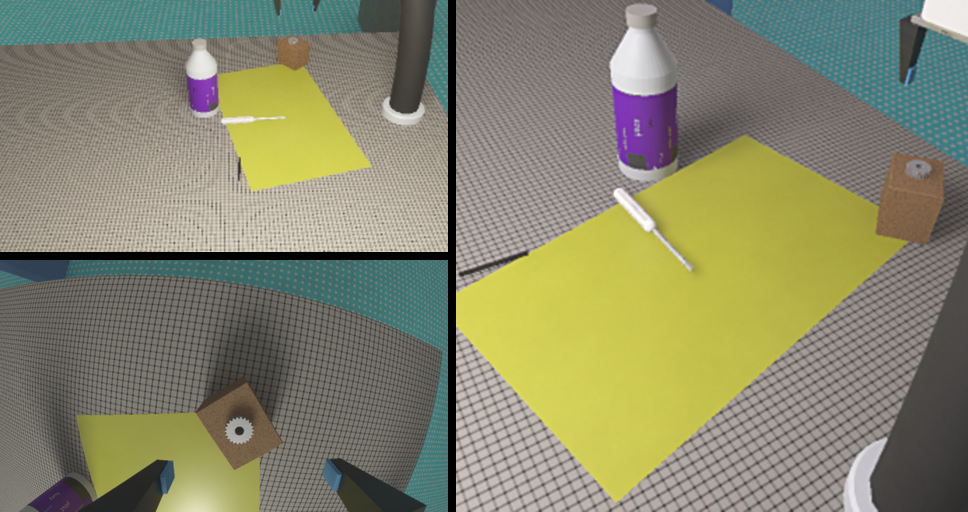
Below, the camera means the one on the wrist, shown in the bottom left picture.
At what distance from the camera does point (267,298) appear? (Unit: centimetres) 22.8 centimetres
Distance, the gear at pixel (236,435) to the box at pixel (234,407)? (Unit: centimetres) 2.4 centimetres
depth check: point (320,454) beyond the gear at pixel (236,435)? yep
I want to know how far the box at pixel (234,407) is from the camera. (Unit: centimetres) 18.2 centimetres
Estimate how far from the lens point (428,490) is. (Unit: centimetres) 122.0 centimetres
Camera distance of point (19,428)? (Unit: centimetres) 26.8 centimetres
